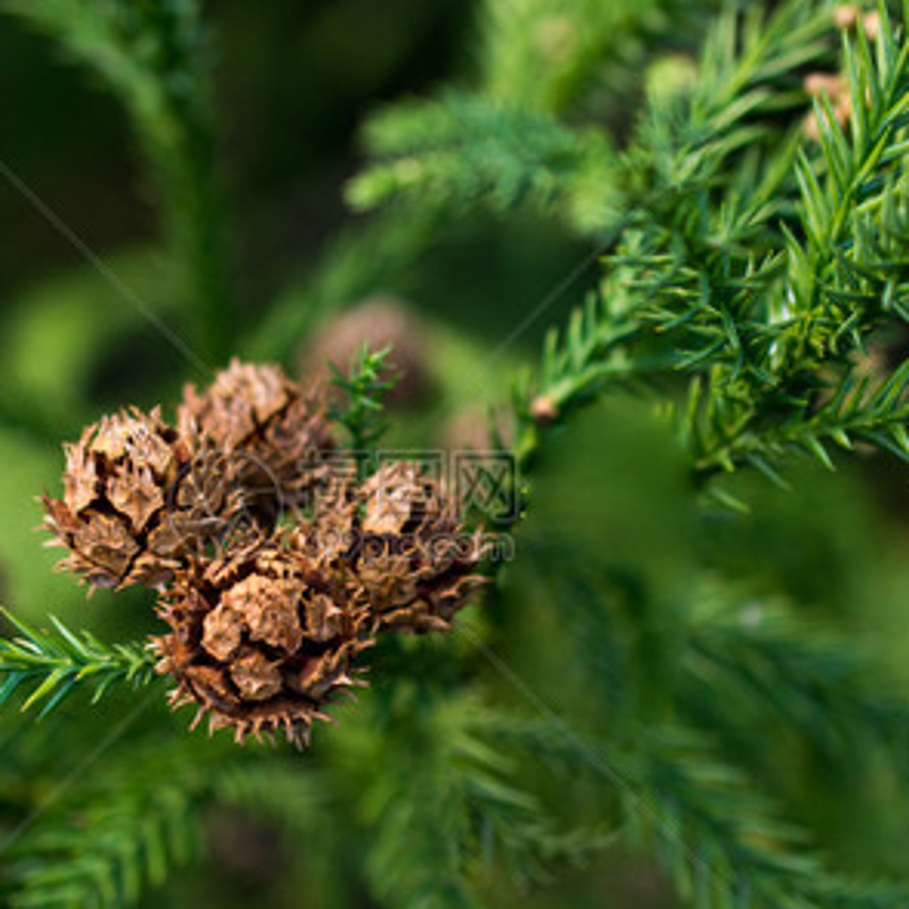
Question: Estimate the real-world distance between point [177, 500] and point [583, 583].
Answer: 6.6 centimetres

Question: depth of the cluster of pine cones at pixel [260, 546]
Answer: 13.0 centimetres

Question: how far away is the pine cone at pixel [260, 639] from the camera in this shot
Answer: 12.3 centimetres

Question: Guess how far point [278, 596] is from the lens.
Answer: 12.3 centimetres

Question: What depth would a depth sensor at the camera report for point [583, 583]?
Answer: 17.9 centimetres

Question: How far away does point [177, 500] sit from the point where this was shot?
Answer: 13.3 centimetres

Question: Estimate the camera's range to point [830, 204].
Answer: 13.4 centimetres

